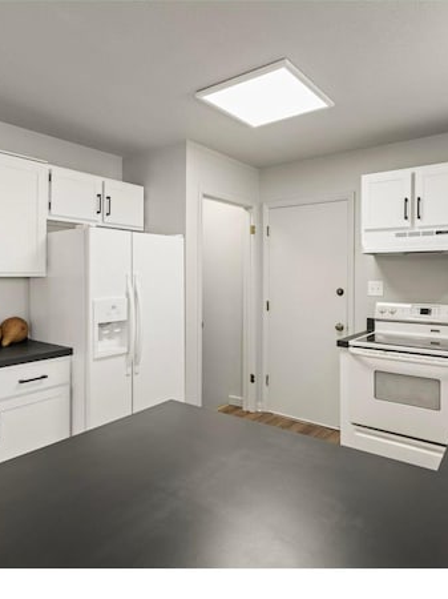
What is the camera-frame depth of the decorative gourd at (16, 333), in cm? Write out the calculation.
Edge pixels: (14, 316), (14, 344)
Actual size across the view ≈ 18.6 cm
Apparent size = 344 − 316 = 28 px
Focal length ≈ 410 px
Depth = focal length × actual size ÷ apparent size = 410 × 18.6 ÷ 28 = 272.4 cm
